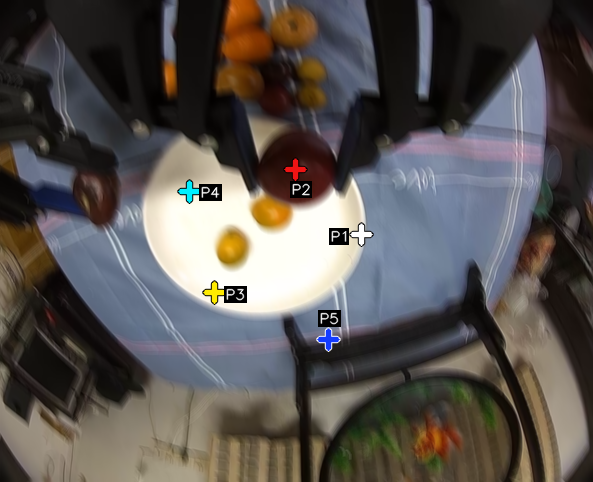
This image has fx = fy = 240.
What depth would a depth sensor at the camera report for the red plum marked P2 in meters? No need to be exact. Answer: Roughly 0.10 m
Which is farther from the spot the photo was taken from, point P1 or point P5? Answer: Point P5
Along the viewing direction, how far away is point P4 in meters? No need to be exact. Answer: Roughly 0.25 m
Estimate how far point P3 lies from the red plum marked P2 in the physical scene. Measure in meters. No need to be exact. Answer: Roughly 0.26 m
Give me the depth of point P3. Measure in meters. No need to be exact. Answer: Roughly 0.31 m
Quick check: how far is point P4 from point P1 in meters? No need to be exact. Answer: Roughly 0.20 m
